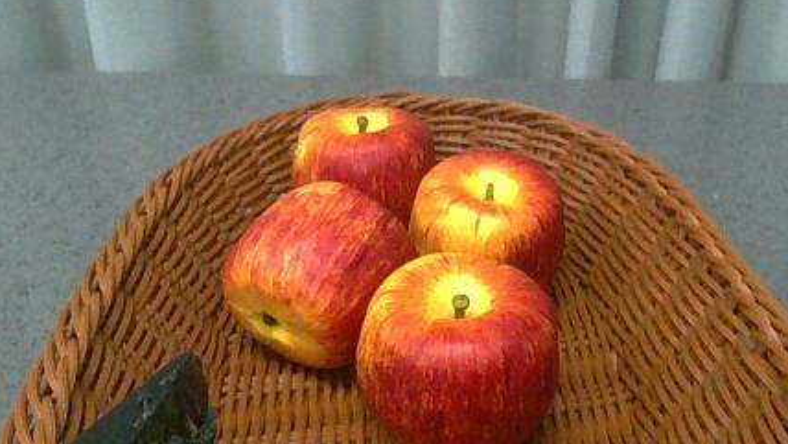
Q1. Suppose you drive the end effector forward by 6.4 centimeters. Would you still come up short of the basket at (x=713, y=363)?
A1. Yes.

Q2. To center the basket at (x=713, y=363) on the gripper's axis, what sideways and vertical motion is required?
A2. Move 3.4 inches to the right and 4.2 inches down.

